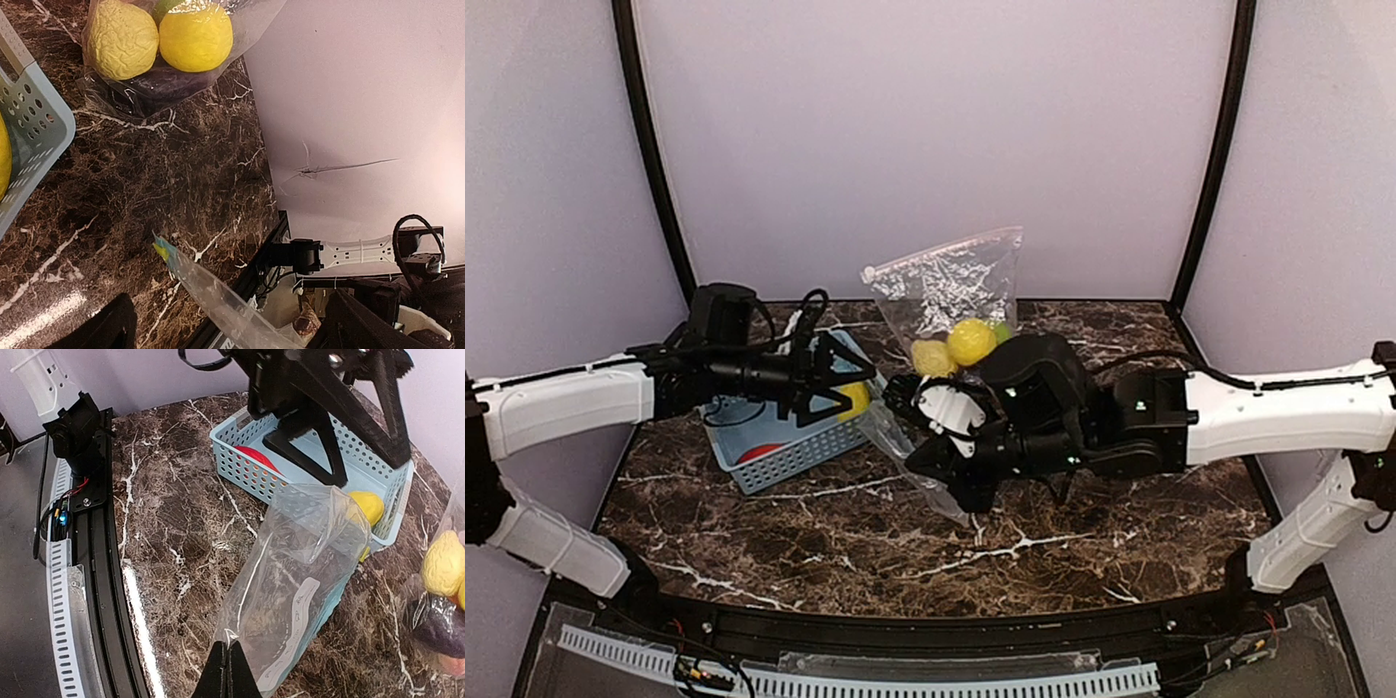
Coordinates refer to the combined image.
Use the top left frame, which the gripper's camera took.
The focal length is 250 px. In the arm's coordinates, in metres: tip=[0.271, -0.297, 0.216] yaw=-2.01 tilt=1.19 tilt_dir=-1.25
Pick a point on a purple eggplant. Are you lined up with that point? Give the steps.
Purple eggplant: at (167, 84)
Going straight down, the gripper lands at: (48, 262)
Gap right in the image: about 0.059 m
Gap up in the image: about 0.186 m
Image right, in the arm's axes = (cos(yaw), sin(yaw)) = (cos(-2.01), sin(-2.01)) = (-0.425, -0.905)
Image up, in the arm's axes = (-sin(yaw), cos(yaw)) = (0.905, -0.425)
Move = gap right * image right + gap up * image up = 0.059 * (-0.425, -0.905) + 0.186 * (0.905, -0.425) = (0.143, -0.132) m
Target = tip + move = (0.271, -0.297) + (0.143, -0.132) = (0.414, -0.429) m
Distance to move = sqrt(0.143^2 + (-0.132)^2) = 0.195 m
Lined up (within 0.02 m)? 0.195 >= 0.02, so no
